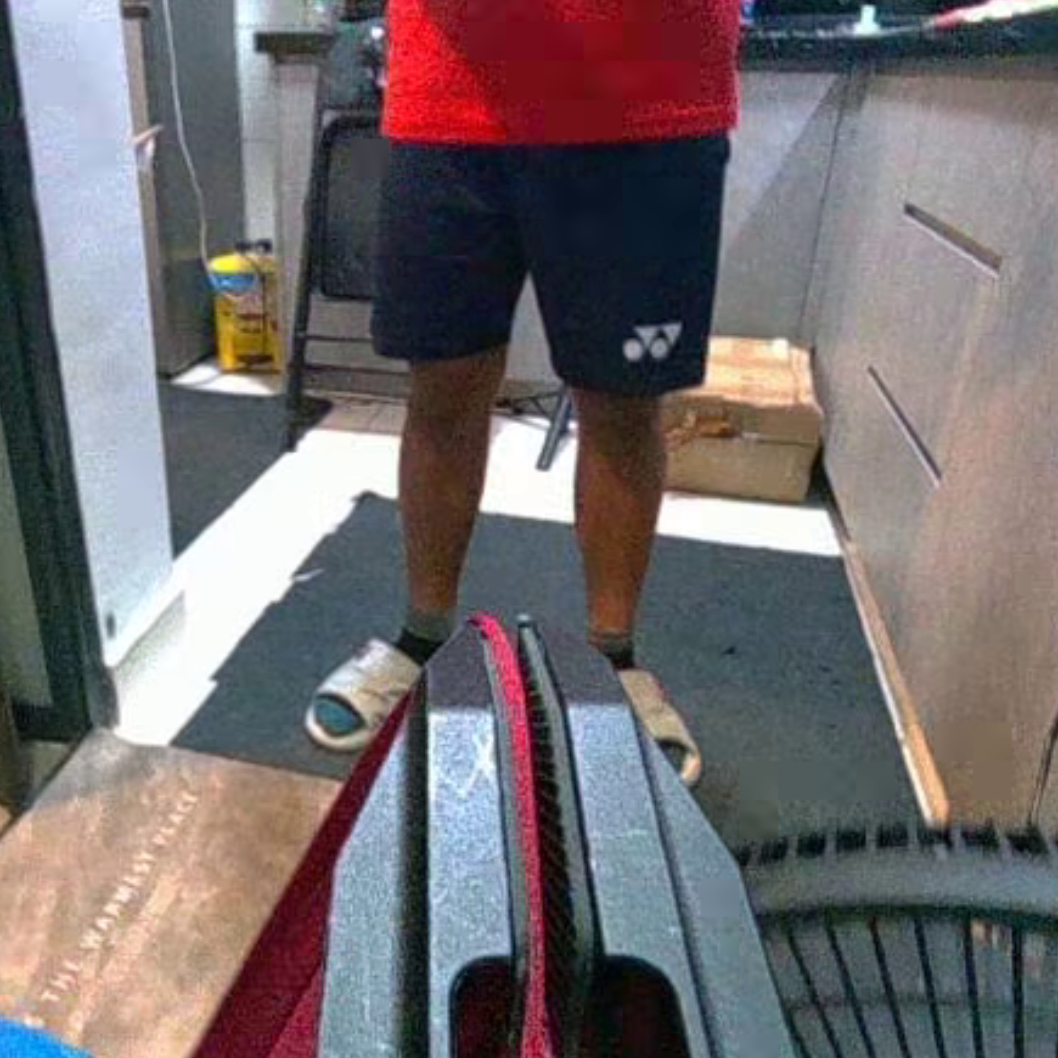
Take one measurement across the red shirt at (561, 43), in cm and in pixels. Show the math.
Real span ≈ 31.7 cm
Opposite edges: (390, 43), (735, 43)
Apparent span = 735 - 390 = 345 px
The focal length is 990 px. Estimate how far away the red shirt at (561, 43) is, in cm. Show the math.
Distance = focal length · real span / apparent span = 990 · 31.7 / 345 = 91.0 cm
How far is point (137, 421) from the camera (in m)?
1.18
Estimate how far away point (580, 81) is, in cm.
88.1
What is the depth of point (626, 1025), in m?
0.07
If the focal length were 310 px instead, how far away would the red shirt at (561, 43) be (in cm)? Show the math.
Distance = focal length · real span / apparent span = 310 · 31.7 / 345 = 28.5 cm
